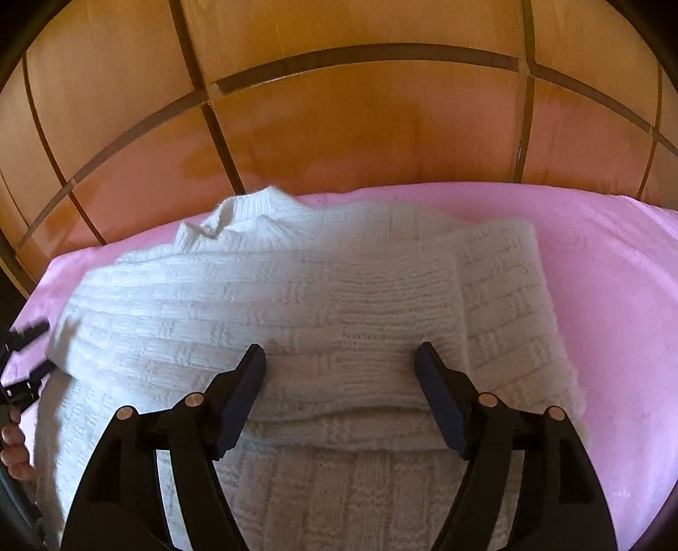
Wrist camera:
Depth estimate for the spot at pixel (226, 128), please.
Its depth is about 9.7 inches.
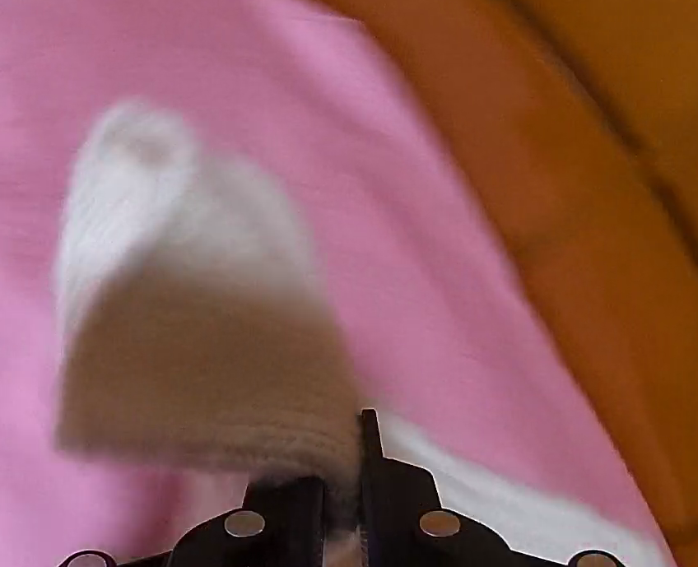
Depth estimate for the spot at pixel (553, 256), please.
Its depth is about 16.0 inches.
